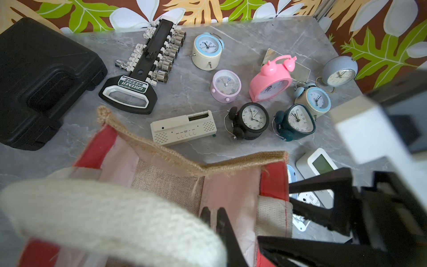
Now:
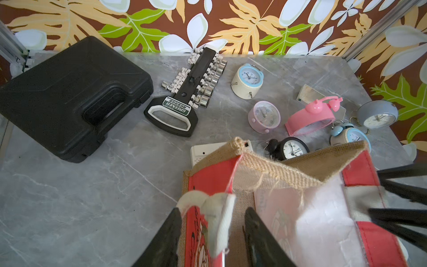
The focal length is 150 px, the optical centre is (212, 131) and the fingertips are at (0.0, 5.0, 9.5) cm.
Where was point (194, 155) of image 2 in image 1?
[153, 131]
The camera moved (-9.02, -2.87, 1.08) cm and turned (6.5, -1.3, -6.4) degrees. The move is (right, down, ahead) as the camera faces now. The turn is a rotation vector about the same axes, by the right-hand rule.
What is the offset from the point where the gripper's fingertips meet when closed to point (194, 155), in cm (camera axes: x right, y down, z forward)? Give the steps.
In image 1: (153, 131)
Lens distortion: small
Corrected for the turn = (153, 131) rotated by (-6.5, 1.3, 6.4) degrees = (156, 142)
Disparity in x = 156 - 194 = -38 px
Pixels from centre = 156 - 212 = -56 px
Depth = (focal length * move right - pixels from centre * move ahead) / disparity = (150 * (-9.02) - (-56) * 1.08) / (-38) = (-1353 - (-60.48)) / (-38) = -1292.52 / (-38) = 34.0 cm
Right of the camera ~ -4.0 cm
Down from the camera ~ 4.9 cm
From the fingertips = (right, down, depth) - fingertips = (-4.0, 4.9, 34.0) - (0.0, 5.0, 9.5) = (-4.0, -0.1, 24.5) cm
Between the fingers? no
